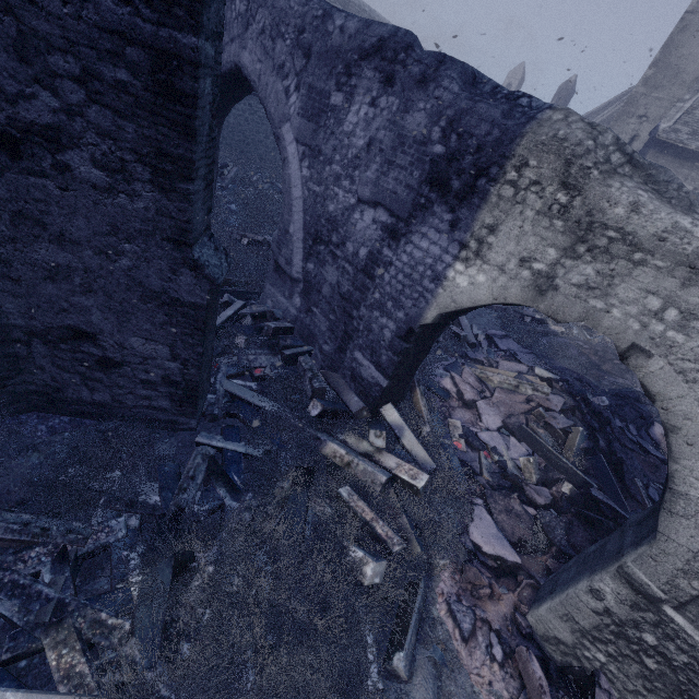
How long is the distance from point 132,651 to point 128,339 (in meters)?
2.54

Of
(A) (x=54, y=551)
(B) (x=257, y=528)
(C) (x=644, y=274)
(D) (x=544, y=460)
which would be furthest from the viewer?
(D) (x=544, y=460)

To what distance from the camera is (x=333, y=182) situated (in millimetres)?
4871

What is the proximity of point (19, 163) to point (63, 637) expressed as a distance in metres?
3.42

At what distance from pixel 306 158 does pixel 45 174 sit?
11.4 feet

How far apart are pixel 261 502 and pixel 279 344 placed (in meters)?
2.78

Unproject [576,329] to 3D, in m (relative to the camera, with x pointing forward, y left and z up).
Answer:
(12.18, -7.90, 0.70)

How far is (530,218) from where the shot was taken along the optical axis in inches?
126

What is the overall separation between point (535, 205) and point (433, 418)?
3632 millimetres

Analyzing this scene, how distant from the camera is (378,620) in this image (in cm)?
322

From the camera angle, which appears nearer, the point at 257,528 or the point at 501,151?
the point at 501,151

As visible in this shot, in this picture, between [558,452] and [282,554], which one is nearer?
[282,554]

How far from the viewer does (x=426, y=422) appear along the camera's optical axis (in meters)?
5.55

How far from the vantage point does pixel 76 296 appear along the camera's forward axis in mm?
3139

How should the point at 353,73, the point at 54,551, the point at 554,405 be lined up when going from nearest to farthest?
the point at 54,551, the point at 353,73, the point at 554,405

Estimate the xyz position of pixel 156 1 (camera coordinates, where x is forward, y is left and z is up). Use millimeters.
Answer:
(2088, 1152, 2078)

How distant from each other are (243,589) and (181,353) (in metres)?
2.27

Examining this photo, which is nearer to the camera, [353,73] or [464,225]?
[464,225]

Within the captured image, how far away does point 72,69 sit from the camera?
2.25 m

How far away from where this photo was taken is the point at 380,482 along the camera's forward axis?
13.3 ft

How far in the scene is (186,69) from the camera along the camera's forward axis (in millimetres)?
2285

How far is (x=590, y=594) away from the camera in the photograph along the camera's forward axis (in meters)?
3.26

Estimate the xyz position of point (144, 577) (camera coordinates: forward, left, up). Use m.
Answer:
(2.90, 1.70, -1.89)
